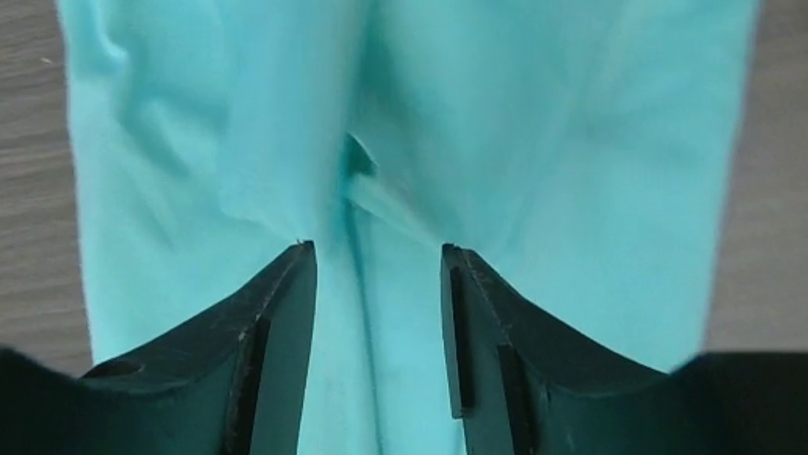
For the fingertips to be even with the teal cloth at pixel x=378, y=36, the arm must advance 10.2 cm.
